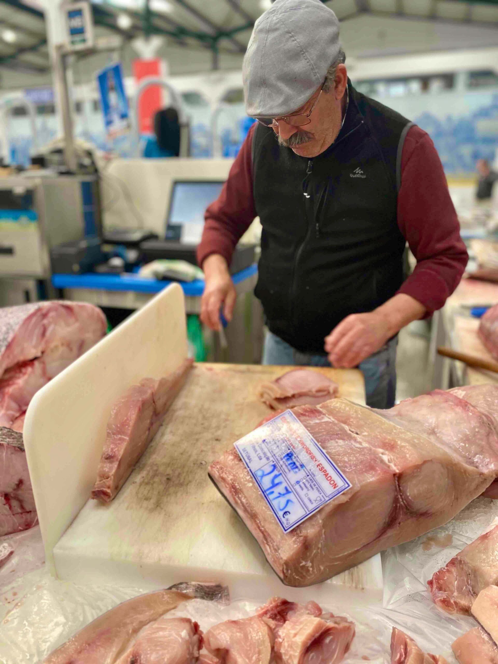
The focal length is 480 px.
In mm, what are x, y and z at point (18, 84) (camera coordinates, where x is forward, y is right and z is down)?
(18281, -8766, -9406)

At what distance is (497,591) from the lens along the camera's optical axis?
2.66ft

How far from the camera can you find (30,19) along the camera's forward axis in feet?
41.0

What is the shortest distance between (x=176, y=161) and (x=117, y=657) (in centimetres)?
367

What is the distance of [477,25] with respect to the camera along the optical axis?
10.7 metres

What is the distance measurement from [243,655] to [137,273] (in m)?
2.84

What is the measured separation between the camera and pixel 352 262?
66.8 inches

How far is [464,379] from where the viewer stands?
5.82 ft

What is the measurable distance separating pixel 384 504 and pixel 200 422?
631 mm

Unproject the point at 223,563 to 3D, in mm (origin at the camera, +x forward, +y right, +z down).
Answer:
(922, -49, 443)

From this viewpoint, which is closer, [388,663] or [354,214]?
[388,663]

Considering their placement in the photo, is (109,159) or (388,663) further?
(109,159)

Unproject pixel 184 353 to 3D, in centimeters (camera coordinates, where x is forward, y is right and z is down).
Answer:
(176, -24, 8)

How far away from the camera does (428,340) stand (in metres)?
5.39

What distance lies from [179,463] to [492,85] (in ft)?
35.8

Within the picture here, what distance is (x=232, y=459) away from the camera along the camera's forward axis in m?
1.02

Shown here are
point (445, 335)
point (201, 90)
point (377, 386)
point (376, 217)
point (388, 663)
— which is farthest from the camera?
point (201, 90)

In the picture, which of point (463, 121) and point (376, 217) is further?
point (463, 121)

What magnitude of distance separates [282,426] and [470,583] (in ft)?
1.46

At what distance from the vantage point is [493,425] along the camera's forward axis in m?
1.11

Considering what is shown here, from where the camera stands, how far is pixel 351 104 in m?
1.49

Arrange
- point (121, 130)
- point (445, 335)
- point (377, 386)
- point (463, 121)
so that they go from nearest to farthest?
point (377, 386), point (445, 335), point (121, 130), point (463, 121)

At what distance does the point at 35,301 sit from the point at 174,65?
15.6 m
